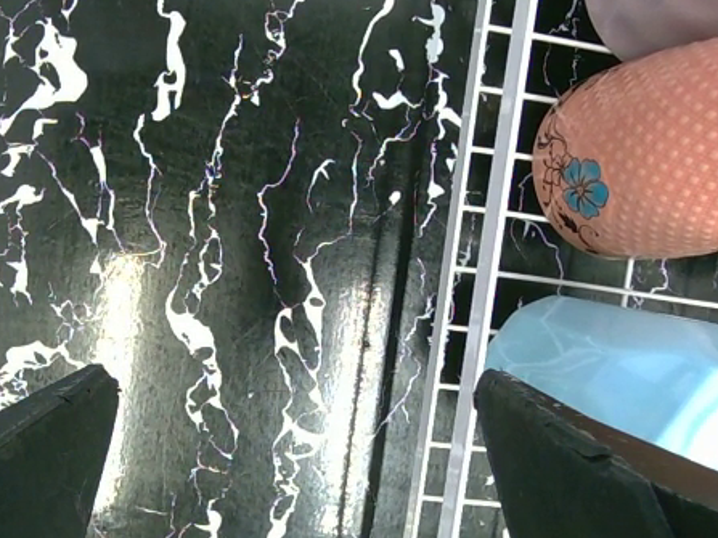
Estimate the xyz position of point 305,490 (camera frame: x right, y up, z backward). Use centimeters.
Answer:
(-2.7, -11.4, -31.6)

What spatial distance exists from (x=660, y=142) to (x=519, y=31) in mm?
59

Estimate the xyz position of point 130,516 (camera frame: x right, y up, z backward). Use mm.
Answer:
(-115, -125, -302)

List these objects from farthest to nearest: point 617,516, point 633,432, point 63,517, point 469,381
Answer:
point 469,381, point 633,432, point 63,517, point 617,516

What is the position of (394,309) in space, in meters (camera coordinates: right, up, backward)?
(0.017, -0.021, -0.321)

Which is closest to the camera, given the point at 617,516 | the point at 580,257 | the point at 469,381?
the point at 617,516

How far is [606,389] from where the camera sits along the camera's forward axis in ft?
0.667

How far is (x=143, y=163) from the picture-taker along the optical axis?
0.299 meters

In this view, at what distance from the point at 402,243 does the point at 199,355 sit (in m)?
0.116

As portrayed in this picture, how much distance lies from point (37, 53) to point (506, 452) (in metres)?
0.279

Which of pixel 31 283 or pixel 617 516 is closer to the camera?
pixel 617 516

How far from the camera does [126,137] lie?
0.974 ft

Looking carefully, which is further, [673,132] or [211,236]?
[211,236]

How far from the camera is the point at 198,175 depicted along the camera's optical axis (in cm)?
30.3

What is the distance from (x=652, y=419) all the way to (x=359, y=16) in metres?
0.228

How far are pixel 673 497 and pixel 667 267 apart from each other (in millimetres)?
296

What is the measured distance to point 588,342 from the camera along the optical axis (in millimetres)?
223

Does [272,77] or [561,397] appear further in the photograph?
[272,77]

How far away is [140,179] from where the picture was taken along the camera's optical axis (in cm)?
29.9

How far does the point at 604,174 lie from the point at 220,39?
0.186 m

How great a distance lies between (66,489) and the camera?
111mm

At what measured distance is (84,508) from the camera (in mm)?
121

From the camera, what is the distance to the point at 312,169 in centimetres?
31.2
